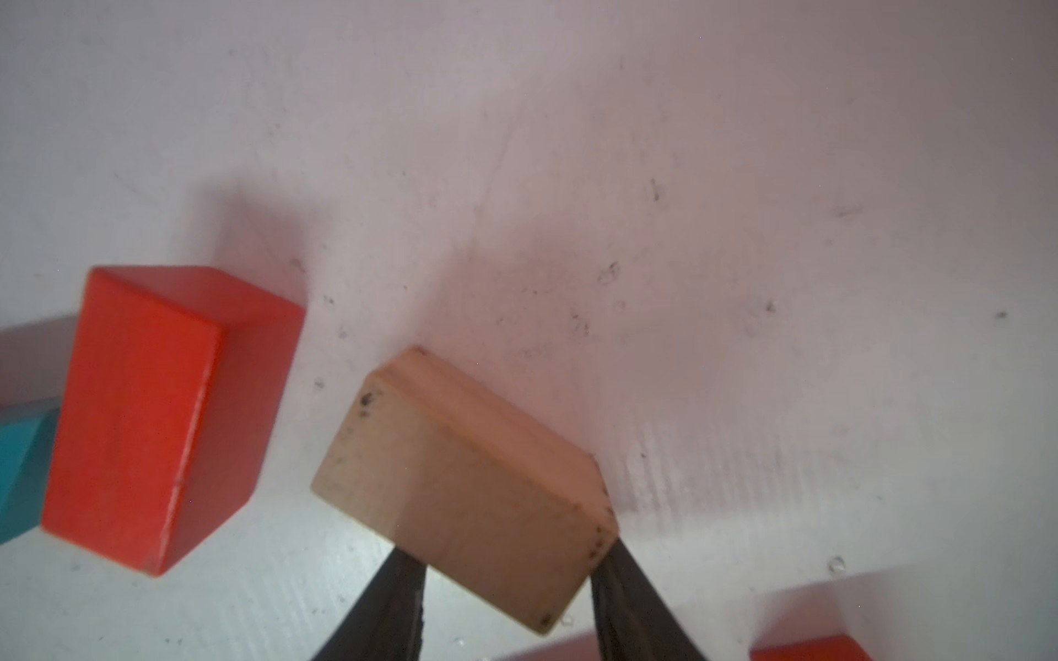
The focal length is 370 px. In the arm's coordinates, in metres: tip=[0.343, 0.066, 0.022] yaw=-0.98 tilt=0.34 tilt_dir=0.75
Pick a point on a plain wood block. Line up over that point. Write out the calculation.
Plain wood block: at (457, 486)
Going straight down, the gripper lands at: (516, 541)
Gap right in the image ≈ -0.010 m
Gap up in the image ≈ 0.024 m
Image right, in the arm's axes = (cos(yaw), sin(yaw)) = (cos(-0.98), sin(-0.98)) = (0.557, -0.830)
Image up, in the arm's axes = (-sin(yaw), cos(yaw)) = (0.830, 0.557)
Move = gap right · image right + gap up · image up = -0.010 · (0.557, -0.830) + 0.024 · (0.830, 0.557) = (0.014, 0.022) m
Goal = tip + move = (0.343, 0.066) + (0.014, 0.022) = (0.357, 0.088) m
Length of the move = √(0.014² + 0.022²) = 0.026 m
Lined up already (within 0.02 m)? 0.026 ≥ 0.02, so no
